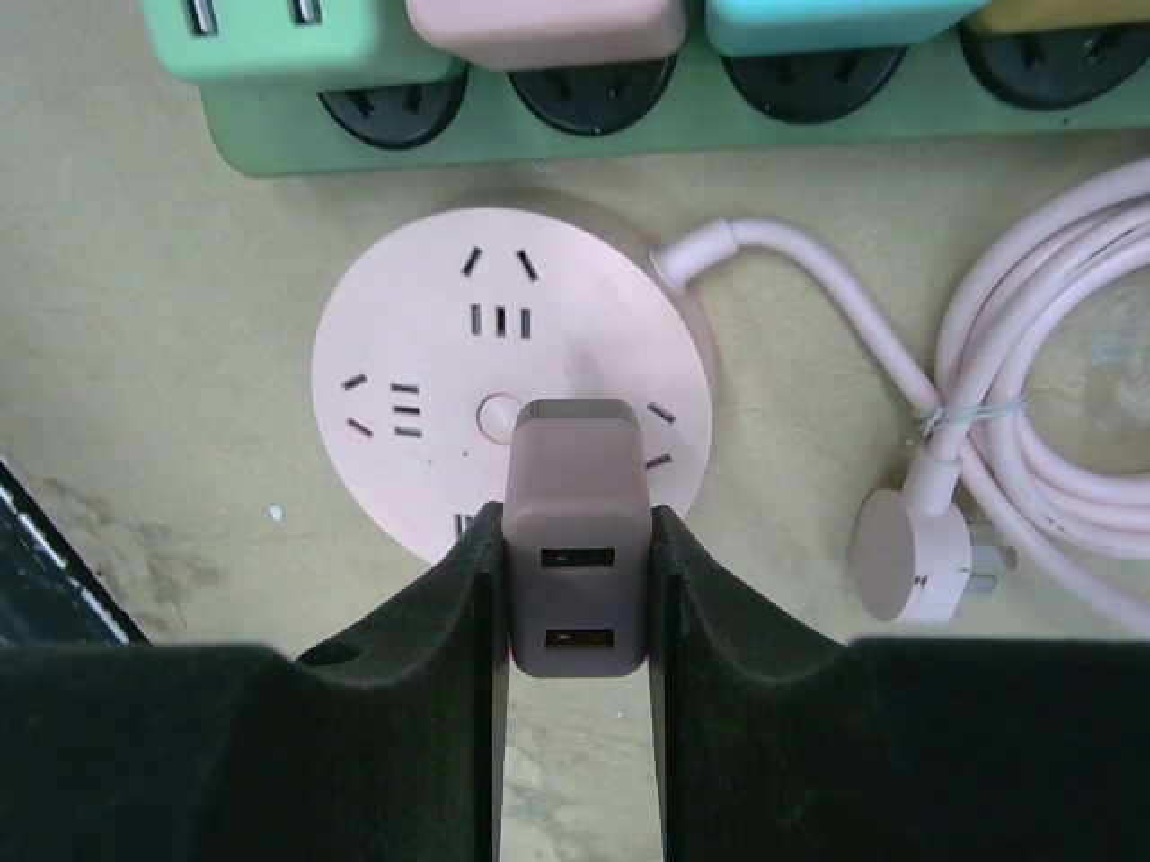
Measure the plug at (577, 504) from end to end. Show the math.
Actual size ≈ 5.6 cm
Edges: (577, 399), (577, 676)
Apparent size = 676 − 399 = 277 px
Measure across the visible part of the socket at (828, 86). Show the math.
Actual size ≈ 2.8 cm
Edges: (739, 92), (886, 83)
Apparent size = √((886 − 739)² + (92 − 83)²) = 147 px
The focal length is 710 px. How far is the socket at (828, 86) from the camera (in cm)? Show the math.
Depth = focal length × actual size / apparent size = 710 × 2.8 / 147 = 13.5 cm
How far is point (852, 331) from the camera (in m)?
0.187
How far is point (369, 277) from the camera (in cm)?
17.4
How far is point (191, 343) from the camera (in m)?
0.226
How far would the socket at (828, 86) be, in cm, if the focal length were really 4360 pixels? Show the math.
Depth = focal length × actual size / apparent size = 4360 × 2.8 / 147 = 83.0 cm
